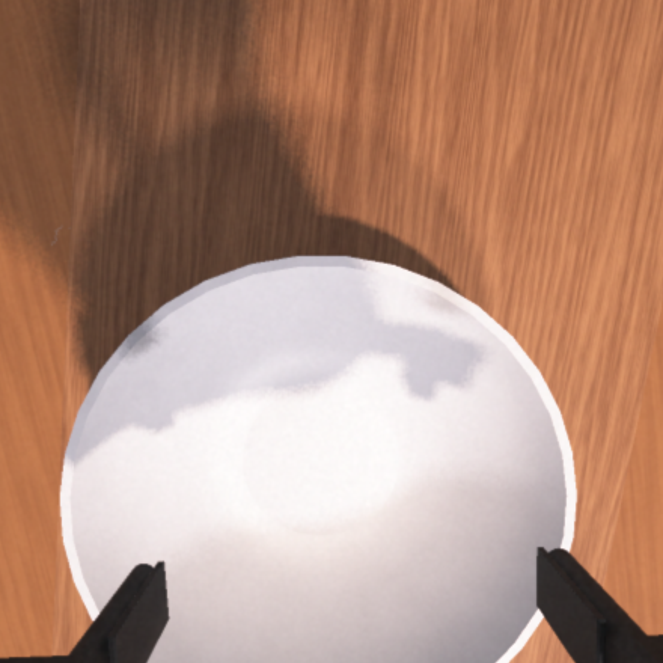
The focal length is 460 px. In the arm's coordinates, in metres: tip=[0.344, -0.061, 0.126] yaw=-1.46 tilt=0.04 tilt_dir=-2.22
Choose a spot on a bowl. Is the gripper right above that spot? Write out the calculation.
Bowl: pixel (321, 484)
Where the gripper would land: (336, 450)
Offset right in the image ≈ -0.007 m
Offset up in the image ≈ -0.014 m
Image right, in the arm's axes = (cos(yaw), sin(yaw)) = (cos(-1.46), sin(-1.46)) = (0.111, -0.994)
Image up, in the arm's axes = (-sin(yaw), cos(yaw)) = (0.994, 0.111)
Move = offset right × image right + offset up × image up = -0.007 × (0.111, -0.994) + (-0.014) × (0.994, 0.111) = (-0.015, 0.005) m
Target = tip + move = (0.344, -0.061) + (-0.015, 0.005) = (0.329, -0.056) m
Distance to move = √((-0.015)² + 0.005²) = 0.016 m
Lined up (within 0.02 m)? 0.016 < 0.02, so yes
